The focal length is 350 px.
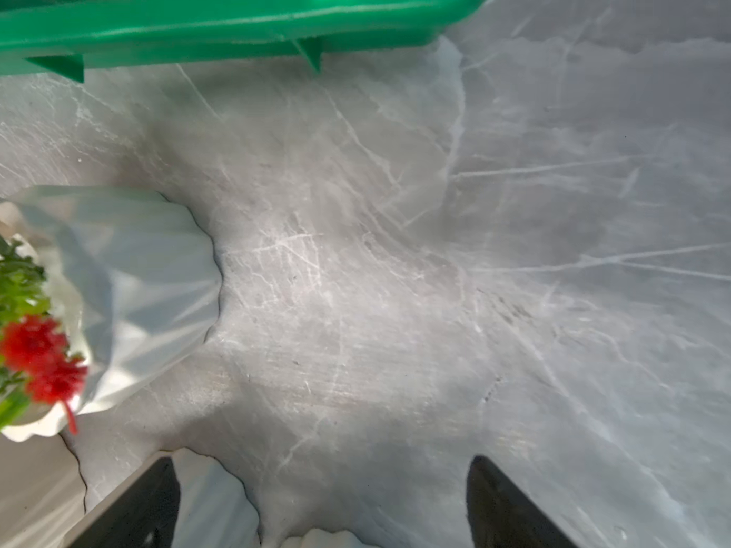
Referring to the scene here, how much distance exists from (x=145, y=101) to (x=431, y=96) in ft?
0.47

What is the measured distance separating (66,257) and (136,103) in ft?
0.35

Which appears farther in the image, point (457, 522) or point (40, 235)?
point (457, 522)

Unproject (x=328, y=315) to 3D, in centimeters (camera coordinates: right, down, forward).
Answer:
(-1.9, 1.9, 17.6)

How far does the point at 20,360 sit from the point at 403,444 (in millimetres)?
163

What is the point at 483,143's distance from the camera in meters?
0.15

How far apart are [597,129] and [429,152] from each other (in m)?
0.06

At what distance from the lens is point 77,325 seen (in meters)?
0.10

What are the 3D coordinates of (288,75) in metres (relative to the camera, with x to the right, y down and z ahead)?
(-0.036, -0.086, 0.161)

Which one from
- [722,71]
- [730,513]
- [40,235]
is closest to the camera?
[40,235]

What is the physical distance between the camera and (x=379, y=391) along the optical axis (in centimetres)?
17.9

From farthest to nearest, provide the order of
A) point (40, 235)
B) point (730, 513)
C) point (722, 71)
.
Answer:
point (730, 513) > point (722, 71) > point (40, 235)

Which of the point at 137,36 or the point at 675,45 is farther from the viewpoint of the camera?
the point at 675,45

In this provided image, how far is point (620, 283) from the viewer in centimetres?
15.7

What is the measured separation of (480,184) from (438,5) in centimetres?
7.6

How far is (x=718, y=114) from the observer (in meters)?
0.14

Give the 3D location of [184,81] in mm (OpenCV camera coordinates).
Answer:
(-91, -90, 168)

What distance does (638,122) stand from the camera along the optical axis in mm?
148

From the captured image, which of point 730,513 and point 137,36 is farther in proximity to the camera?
point 730,513

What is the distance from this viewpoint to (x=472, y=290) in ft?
0.54

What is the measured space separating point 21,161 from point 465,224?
254 millimetres

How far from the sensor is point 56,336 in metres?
0.06

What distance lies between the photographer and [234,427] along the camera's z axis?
195 mm
